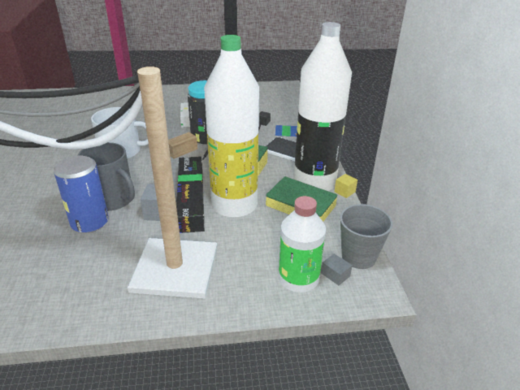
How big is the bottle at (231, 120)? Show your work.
Real span ≈ 31.4 cm
Endpoints: (231, 35), (231, 216)
Apparent span = 216 − 35 = 181 px
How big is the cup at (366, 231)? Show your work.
Real span ≈ 10.2 cm
Endpoints: (366, 205), (366, 268)
Apparent span = 268 − 205 = 63 px
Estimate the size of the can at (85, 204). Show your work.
Real span ≈ 13.1 cm
Endpoints: (71, 157), (93, 231)
Apparent span = √((93 − 71)² + (231 − 157)²) = 77 px
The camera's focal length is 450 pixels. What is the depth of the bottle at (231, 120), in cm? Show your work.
Depth = focal length × real span ÷ apparent span = 450 × 31.4 ÷ 181 = 78.1 cm
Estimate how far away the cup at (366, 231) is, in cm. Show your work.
Depth = focal length × real span ÷ apparent span = 450 × 10.2 ÷ 63 = 72.9 cm
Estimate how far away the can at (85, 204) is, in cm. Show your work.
Depth = focal length × real span ÷ apparent span = 450 × 13.1 ÷ 77 = 76.6 cm
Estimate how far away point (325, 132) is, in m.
0.81
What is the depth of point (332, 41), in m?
0.74
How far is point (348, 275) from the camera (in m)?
0.70
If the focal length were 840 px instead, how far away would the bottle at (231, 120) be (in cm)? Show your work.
Depth = focal length × real span ÷ apparent span = 840 × 31.4 ÷ 181 = 145.7 cm
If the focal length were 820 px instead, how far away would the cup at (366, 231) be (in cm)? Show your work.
Depth = focal length × real span ÷ apparent span = 820 × 10.2 ÷ 63 = 132.8 cm
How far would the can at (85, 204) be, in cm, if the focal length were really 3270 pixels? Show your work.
Depth = focal length × real span ÷ apparent span = 3270 × 13.1 ÷ 77 = 556.3 cm
